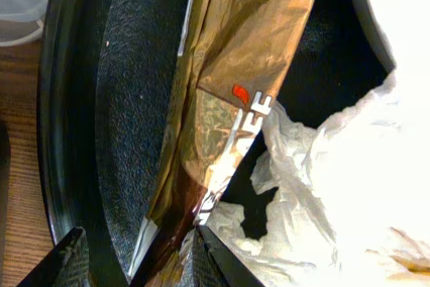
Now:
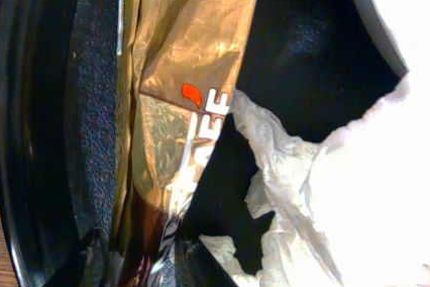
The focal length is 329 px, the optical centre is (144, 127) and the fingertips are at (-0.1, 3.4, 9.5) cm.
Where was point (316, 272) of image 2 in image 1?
[312, 232]
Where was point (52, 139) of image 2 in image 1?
[85, 117]
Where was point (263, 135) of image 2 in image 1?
[271, 120]
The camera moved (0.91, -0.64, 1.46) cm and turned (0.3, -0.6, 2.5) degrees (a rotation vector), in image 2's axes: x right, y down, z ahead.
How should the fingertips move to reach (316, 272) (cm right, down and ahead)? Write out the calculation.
Same point in image 1: (312, 232)
Lens distortion: small
With the camera's turn undone = (312, 232) rotated by (-0.3, 0.6, -2.5) degrees = (321, 227)
Shift in y = 227 - 272 = -45 px
Pixels from centre = 227 - 127 = 100 px
Depth = (focal length * move down - pixels from centre * move ahead) / shift = (329 * (-0.64) - 100 * 1.46) / (-45) = (-210.56 - 146) / (-45) = -356.56 / (-45) = 7.9 cm
Right of the camera = (x - centre x) * depth / focal length = (316 - 144) * 7.9 / 329 = 4.1 cm
Down from the camera = (y - centre y) * depth / focal length = (272 - 127) * 7.9 / 329 = 3.5 cm
Offset = (right, down, depth) - fingertips = (4.1, 3.5, 7.9) - (-0.1, 3.4, 9.5) = (4.2, 0.1, -1.6) cm
Between the fingers? maybe
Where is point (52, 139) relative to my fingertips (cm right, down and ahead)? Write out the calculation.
Same point in image 1: (85, 117)
Lens distortion: small
With the camera's turn undone = (85, 117) rotated by (-0.3, 0.6, -2.5) degrees = (88, 121)
Shift in x = 88 - 52 = 36 px
Pixels from centre = 88 - 144 = -56 px
Depth = (focal length * move right - pixels from centre * move ahead) / shift = (329 * 0.91 - (-56) * 1.46) / 36 = (299.39 - (-81.76)) / 36 = 381.15 / 36 = 10.6 cm
Right of the camera = (x - centre x) * depth / focal length = (52 - 144) * 10.6 / 329 = -3.0 cm
Down from the camera = (y - centre y) * depth / focal length = (139 - 127) * 10.6 / 329 = 0.4 cm
Offset = (right, down, depth) - fingertips = (-3.0, 0.4, 10.6) - (-0.1, 3.4, 9.5) = (-2.9, -3.0, 1.1) cm
Between the fingers? no
